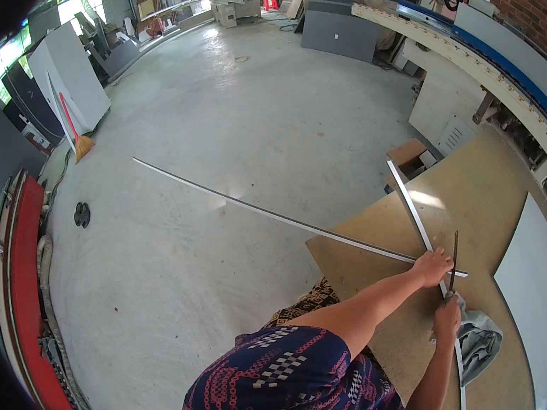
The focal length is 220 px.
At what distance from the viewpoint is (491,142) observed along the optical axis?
2.182 feet

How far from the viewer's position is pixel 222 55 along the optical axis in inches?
107.90

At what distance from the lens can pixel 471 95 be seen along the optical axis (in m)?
0.775

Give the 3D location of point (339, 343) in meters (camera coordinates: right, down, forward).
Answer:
(0.062, 0.140, 0.176)

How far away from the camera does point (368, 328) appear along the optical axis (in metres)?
0.232

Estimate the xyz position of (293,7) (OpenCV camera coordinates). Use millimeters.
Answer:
(369, -5497, 4149)

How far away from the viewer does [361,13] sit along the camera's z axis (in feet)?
2.999

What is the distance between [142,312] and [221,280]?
56.6 cm

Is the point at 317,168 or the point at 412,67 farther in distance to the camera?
the point at 412,67

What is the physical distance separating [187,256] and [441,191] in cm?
127.1

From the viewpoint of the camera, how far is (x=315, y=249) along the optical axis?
20.37 inches

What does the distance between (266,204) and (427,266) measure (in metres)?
0.966

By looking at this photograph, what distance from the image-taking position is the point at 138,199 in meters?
1.435

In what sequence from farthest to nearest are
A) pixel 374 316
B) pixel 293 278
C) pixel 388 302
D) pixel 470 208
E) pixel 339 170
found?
pixel 339 170, pixel 293 278, pixel 470 208, pixel 388 302, pixel 374 316

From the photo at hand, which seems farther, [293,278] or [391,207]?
[293,278]

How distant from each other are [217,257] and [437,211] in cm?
105.0

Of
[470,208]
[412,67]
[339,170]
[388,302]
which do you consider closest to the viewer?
[388,302]

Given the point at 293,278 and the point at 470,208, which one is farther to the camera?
the point at 293,278

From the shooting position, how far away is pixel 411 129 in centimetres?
156.7

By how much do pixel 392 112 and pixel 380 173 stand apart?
0.837m

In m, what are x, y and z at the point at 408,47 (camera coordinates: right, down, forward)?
(0.907, -1.090, 0.969)

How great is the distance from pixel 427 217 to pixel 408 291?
28.6 cm

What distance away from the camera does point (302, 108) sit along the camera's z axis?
5.583ft
